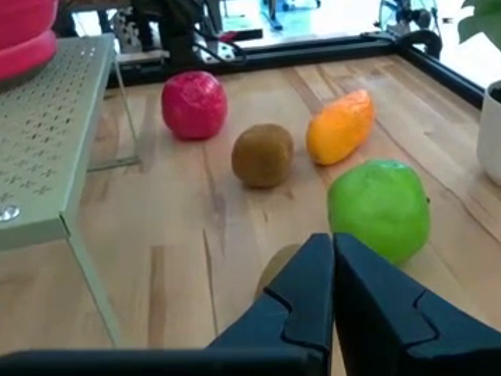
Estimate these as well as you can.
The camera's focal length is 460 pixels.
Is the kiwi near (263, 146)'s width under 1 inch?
no

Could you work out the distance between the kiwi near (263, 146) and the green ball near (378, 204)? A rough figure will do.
15 centimetres

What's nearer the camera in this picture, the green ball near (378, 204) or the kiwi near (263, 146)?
That's the green ball.

